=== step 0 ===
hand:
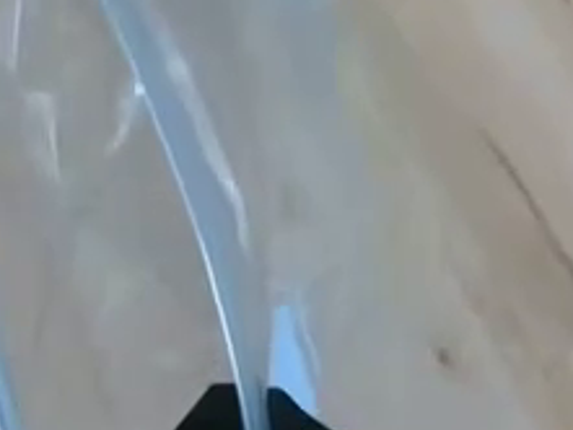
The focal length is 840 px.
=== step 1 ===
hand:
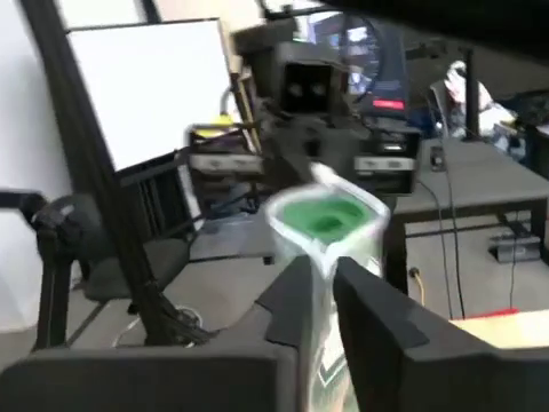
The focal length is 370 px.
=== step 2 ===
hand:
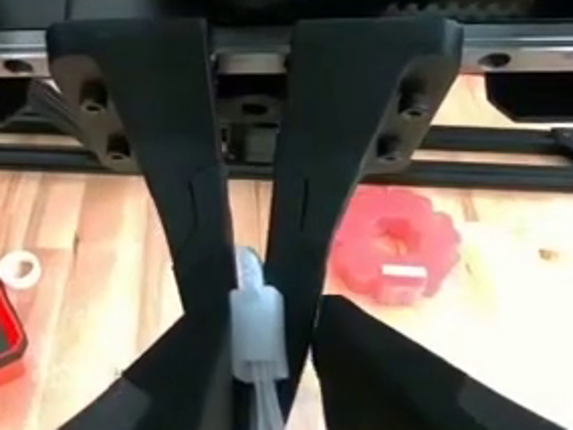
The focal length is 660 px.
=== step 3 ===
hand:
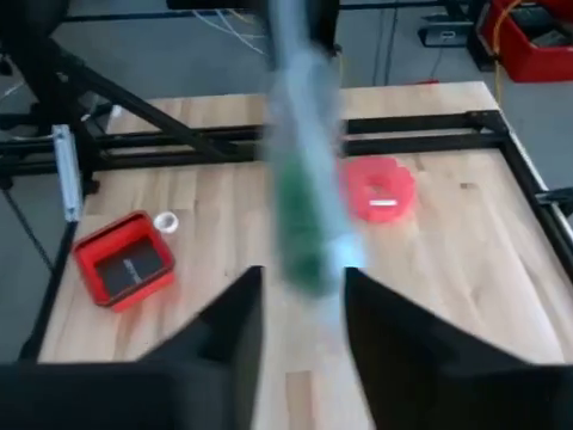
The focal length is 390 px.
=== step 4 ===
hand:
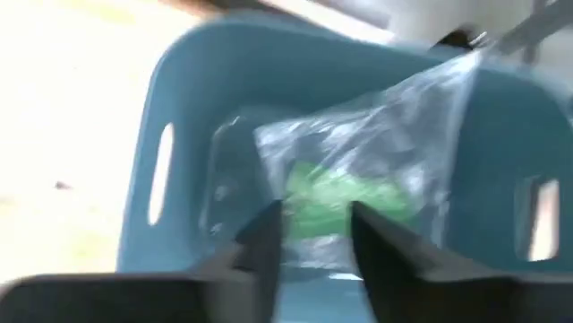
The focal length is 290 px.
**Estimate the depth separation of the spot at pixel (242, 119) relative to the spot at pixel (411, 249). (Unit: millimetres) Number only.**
205

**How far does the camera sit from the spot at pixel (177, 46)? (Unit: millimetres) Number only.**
156

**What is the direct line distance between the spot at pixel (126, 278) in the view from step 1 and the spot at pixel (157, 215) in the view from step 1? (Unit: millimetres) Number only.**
2519

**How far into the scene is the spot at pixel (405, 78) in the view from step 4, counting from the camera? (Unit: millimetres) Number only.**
202

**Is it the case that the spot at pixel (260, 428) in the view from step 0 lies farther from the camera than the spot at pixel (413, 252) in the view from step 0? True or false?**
false

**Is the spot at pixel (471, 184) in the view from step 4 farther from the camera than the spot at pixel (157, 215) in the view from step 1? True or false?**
false

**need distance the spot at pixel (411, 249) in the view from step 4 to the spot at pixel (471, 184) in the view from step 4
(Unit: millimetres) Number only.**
237

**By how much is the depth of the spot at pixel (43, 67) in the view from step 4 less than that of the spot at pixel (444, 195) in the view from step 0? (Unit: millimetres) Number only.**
153

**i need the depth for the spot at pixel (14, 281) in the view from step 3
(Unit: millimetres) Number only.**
1361

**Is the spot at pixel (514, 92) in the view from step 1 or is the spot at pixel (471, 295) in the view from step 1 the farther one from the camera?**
spot at pixel (514, 92) in the view from step 1

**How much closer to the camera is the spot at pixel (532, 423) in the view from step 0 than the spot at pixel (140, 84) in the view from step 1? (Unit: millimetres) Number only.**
2309

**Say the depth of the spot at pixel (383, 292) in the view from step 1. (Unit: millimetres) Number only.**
79

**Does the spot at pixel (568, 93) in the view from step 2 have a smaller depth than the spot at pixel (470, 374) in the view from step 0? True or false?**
true

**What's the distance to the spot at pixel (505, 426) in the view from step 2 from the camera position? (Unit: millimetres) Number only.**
66

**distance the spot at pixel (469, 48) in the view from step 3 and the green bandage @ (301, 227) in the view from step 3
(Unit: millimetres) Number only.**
2667

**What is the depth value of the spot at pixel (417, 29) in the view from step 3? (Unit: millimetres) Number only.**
2506

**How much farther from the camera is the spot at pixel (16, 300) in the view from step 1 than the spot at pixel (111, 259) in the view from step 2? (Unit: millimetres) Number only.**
2020

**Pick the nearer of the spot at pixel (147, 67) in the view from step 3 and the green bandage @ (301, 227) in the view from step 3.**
green bandage @ (301, 227) in the view from step 3

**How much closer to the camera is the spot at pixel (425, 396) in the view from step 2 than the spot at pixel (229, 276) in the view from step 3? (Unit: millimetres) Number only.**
484

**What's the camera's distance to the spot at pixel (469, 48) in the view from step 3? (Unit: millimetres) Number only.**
2358

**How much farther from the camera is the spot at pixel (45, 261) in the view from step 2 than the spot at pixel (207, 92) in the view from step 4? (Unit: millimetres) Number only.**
366

